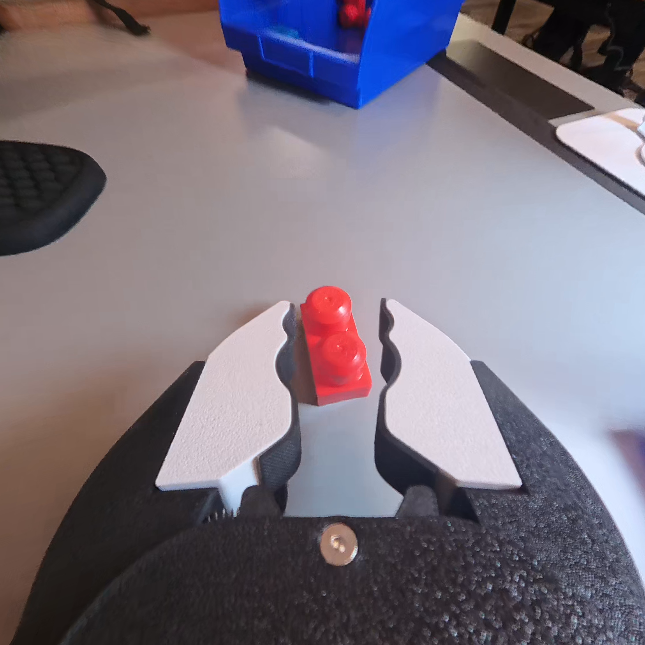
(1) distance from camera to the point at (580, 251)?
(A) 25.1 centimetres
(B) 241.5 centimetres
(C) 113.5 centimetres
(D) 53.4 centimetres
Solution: A
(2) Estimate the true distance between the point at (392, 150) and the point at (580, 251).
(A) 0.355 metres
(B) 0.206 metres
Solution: B
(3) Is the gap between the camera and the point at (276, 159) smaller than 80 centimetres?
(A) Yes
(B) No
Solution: A
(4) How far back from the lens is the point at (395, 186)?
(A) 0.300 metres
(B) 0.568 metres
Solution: A
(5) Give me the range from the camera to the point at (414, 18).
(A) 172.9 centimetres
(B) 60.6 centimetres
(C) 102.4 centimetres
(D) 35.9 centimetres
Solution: D
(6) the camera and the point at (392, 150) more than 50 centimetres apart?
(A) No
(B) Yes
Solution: A
